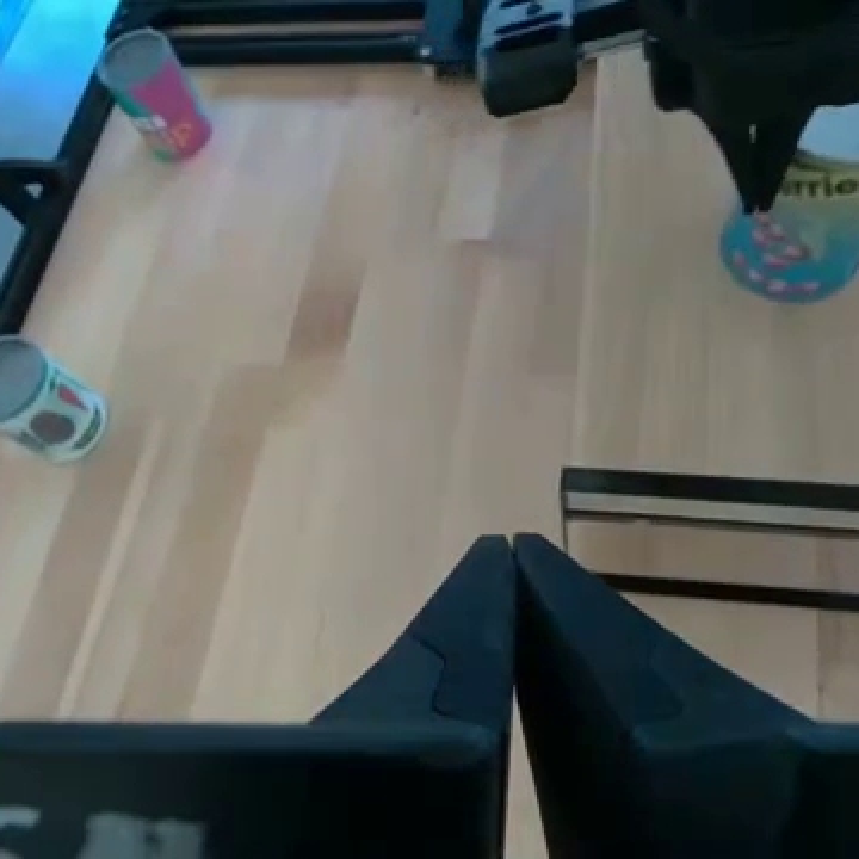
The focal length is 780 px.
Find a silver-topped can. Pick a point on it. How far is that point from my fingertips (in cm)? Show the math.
Where the fingertips would meet: at (503, 573), depth ≈ 11.0 cm
Silver-topped can: at (20, 394), depth ≈ 52.5 cm
Forward = object depth - fingertip depth = 52.5 - 11.0 = 41.5 cm
Right of the fingertips ≈ -29.1 cm
Down from the fingertips ≈ -4.9 cm
Distance = sqrt(forward^2 + right^2 + down^2) = sqrt(41.5^2 + (-29.1)^2 + (-4.9)^2) = 50.9 cm
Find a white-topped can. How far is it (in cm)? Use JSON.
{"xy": [793, 246], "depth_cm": 34.5}
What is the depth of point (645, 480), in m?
0.325
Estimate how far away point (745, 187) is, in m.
0.300
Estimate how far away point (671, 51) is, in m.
0.253
